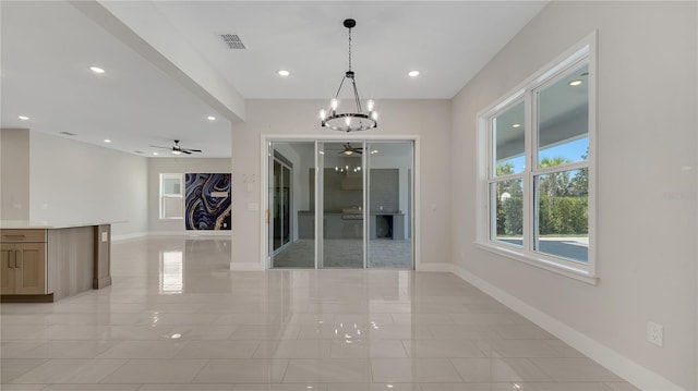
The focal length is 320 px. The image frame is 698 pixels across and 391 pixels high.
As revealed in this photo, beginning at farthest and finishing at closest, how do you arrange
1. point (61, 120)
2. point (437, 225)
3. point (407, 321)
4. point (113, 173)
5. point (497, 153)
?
point (113, 173)
point (61, 120)
point (437, 225)
point (497, 153)
point (407, 321)

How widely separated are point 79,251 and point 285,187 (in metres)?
3.25

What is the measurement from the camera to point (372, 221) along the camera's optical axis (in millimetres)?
6148

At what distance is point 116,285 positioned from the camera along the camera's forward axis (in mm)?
4914

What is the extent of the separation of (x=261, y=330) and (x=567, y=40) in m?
3.89

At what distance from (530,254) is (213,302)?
12.4 feet

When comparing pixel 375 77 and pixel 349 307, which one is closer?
pixel 349 307

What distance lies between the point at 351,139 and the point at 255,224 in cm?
238

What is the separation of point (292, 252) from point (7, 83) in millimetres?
5185

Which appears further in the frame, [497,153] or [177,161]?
[177,161]

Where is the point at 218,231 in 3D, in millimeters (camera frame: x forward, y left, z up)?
(12453, 5044, -1393)

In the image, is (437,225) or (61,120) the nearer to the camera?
(437,225)

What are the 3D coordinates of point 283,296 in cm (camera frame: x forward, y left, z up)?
(429, 88, -135)

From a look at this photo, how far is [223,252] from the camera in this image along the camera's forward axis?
8.43 metres

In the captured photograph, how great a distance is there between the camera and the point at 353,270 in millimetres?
5945

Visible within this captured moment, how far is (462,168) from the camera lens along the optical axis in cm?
531

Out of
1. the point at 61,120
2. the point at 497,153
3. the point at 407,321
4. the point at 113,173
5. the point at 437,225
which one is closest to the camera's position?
the point at 407,321

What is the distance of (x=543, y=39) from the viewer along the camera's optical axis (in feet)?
10.5

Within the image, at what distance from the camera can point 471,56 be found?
4.25 metres

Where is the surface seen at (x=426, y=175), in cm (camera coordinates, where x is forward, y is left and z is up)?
(590, -143, 36)

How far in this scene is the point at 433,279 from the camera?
5277mm

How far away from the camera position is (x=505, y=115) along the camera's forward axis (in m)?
4.38

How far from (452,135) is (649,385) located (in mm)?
4423
